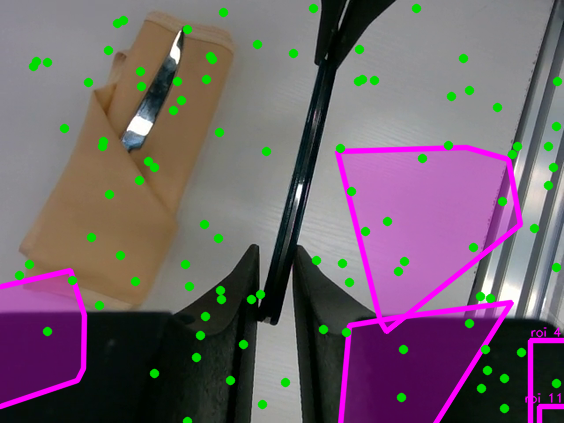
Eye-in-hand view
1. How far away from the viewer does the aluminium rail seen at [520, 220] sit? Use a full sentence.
The camera sees the aluminium rail seen at [520, 220] at a depth of 331mm.
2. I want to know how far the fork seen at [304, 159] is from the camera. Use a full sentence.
Measured from the camera, the fork seen at [304, 159] is 141mm away.
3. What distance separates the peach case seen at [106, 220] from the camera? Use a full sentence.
Relative to the camera, the peach case seen at [106, 220] sits at a depth of 276mm.
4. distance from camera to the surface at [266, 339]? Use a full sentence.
Measured from the camera, the surface at [266, 339] is 304mm away.
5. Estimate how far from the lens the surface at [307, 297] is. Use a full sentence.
In this image, the depth of the surface at [307, 297] is roughly 92mm.
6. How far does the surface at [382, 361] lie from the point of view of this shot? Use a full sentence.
In this image, the depth of the surface at [382, 361] is roughly 33mm.
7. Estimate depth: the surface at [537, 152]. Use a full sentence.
In camera coordinates, the surface at [537, 152] has a depth of 336mm.
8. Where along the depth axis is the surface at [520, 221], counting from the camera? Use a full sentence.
The depth of the surface at [520, 221] is 331mm.
